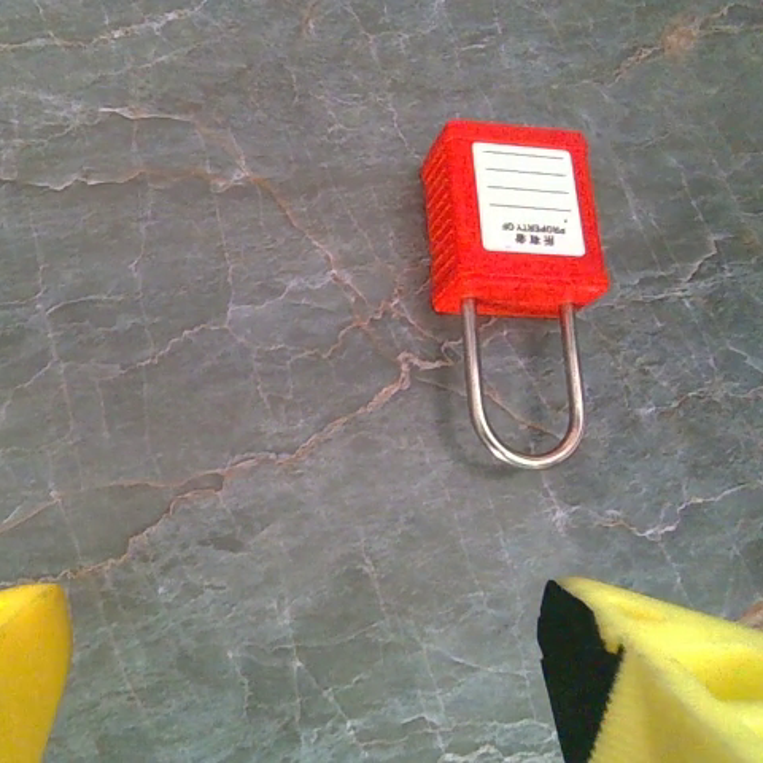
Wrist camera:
The red padlock at (512, 223) — how far ahead of the fingertips along the approach axis (centimetres)? Leave out the unit.
8.4

What is the two-direction offset between the gripper axis and the red padlock at (512, 223) (centimetres)? Leave out the unit. Use signs: + is right and up.
(5.0, 4.1)

